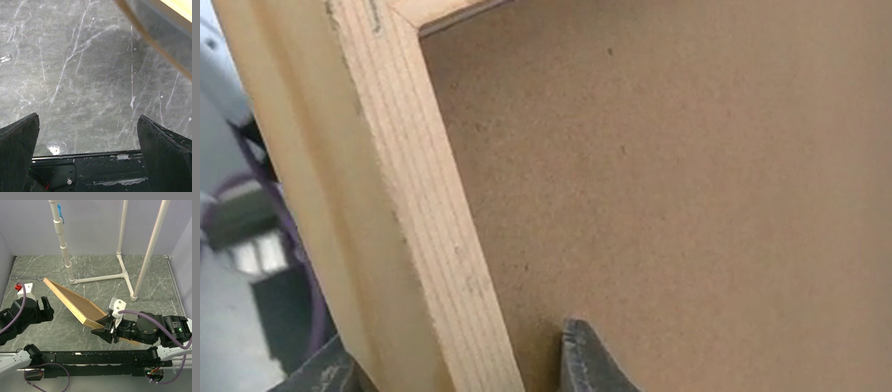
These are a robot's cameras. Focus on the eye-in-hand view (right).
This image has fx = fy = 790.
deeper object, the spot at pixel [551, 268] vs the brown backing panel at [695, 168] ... The brown backing panel at [695, 168].
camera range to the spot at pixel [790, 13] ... 245 mm.
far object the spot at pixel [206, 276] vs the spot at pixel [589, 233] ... The spot at pixel [206, 276].
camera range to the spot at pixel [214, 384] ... 524 mm.
